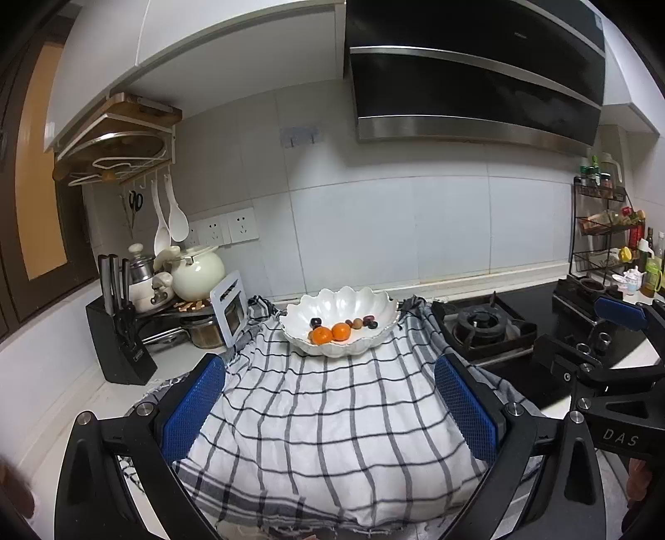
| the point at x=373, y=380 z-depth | 0.45 m |
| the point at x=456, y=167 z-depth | 0.61 m |
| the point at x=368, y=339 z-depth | 0.48 m |
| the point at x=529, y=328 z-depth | 0.40 m |
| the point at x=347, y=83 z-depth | 0.54 m |
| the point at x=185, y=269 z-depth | 0.57 m |
